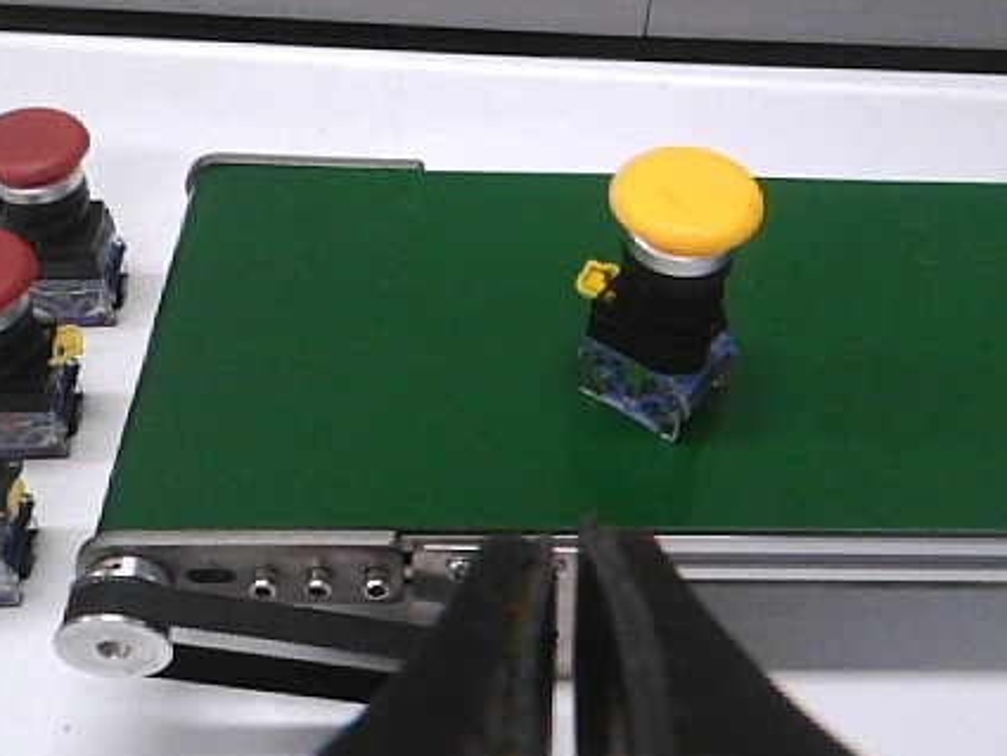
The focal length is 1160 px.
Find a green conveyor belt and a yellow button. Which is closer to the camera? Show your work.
Green conveyor belt: at (977, 356), depth ≈ 35.7 cm
Yellow button: at (688, 202), depth ≈ 28.0 cm
Comparison: 28.0 < 35.7
Answer: yellow button
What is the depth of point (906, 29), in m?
0.580
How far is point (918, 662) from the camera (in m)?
0.361
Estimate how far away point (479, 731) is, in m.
0.077
